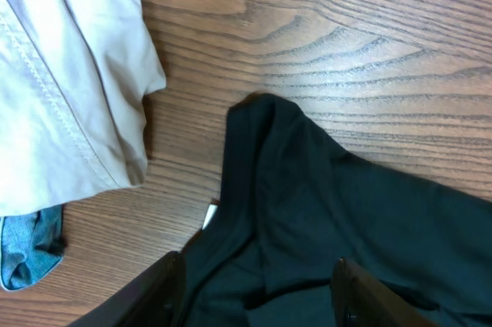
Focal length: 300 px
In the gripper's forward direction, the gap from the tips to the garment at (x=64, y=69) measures 0.098 m.
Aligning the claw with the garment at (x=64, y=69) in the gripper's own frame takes 0.107 m to the left and 0.047 m up.
